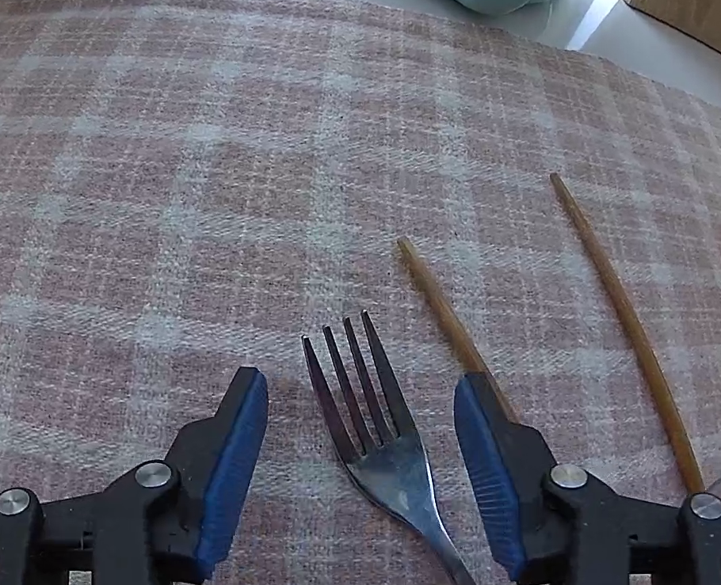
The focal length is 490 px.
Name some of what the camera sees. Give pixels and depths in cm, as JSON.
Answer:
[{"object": "steel fork", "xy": [389, 440], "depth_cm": 13.6}, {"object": "pink checked cloth", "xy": [40, 203], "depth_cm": 14.3}]

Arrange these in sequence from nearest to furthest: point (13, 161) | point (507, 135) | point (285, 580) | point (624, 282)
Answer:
point (285, 580)
point (13, 161)
point (624, 282)
point (507, 135)

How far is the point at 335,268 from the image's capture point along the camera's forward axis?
156 millimetres

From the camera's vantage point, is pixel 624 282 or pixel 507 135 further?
pixel 507 135

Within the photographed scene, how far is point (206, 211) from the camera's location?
15.5cm

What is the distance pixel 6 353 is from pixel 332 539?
112mm

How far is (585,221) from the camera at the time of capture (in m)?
0.18

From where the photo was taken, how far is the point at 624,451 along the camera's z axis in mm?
148

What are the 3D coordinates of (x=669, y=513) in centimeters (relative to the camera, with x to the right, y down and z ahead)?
(5.7, 4.2, 7.1)

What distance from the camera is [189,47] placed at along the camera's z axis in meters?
0.18

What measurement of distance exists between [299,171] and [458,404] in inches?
3.93

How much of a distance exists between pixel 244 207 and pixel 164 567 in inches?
4.71

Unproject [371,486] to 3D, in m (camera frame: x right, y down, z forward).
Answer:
(0.003, 0.055, 0.130)

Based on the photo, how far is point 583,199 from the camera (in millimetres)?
193

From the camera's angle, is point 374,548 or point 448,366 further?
point 448,366

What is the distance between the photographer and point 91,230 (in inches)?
5.65

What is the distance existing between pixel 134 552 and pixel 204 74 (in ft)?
0.59

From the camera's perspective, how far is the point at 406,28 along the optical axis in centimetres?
21.9
